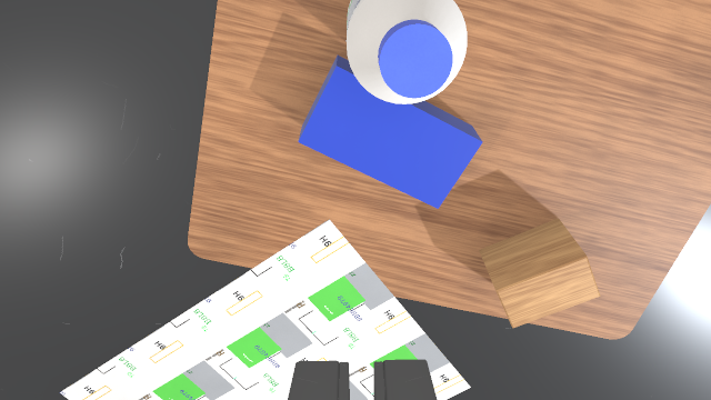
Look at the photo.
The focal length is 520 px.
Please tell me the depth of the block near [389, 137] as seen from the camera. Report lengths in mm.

325 mm.

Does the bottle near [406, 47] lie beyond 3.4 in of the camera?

Yes.

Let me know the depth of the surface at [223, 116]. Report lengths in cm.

35.0 cm.

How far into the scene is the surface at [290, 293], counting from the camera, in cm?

41.6 cm.

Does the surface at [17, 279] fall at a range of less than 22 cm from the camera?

No.

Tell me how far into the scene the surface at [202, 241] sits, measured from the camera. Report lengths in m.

0.394 m.

